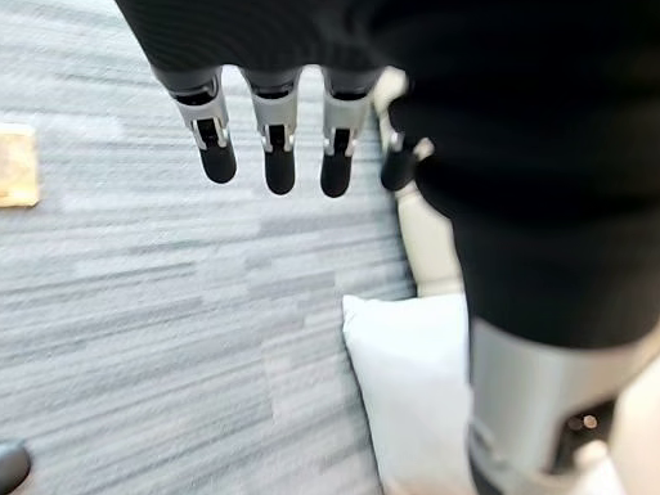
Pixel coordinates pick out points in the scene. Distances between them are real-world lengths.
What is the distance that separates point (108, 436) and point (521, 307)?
63.0 cm

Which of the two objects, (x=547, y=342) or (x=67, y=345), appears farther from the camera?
(x=67, y=345)

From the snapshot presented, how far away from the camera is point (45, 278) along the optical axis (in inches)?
20.94

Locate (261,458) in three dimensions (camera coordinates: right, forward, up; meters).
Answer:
(-0.112, 0.662, -0.346)

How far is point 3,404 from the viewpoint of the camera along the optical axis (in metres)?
0.488

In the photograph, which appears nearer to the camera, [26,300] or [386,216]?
[26,300]

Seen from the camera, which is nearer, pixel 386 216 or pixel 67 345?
pixel 67 345

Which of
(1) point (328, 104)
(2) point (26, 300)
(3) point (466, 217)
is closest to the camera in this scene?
(3) point (466, 217)

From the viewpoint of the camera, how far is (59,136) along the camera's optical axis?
0.570 m

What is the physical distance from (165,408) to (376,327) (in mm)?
392

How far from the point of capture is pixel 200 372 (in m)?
0.625

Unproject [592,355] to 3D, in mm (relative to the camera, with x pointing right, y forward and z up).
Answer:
(40, 60, -16)

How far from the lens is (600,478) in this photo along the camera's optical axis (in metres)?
0.558

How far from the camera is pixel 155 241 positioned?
2.015 ft

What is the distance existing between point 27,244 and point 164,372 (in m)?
0.244

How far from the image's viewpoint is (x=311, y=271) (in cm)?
76.9

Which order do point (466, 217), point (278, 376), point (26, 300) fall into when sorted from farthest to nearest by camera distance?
point (278, 376) > point (26, 300) > point (466, 217)

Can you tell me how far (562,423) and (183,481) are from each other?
2.155 feet

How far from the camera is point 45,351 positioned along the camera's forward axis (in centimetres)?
51.9

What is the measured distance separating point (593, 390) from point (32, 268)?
24.59 inches

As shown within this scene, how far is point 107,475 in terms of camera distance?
537mm

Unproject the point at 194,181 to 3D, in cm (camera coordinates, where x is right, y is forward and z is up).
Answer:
(-21.9, 66.1, 10.6)

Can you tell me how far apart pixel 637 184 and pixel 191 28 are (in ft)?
0.279
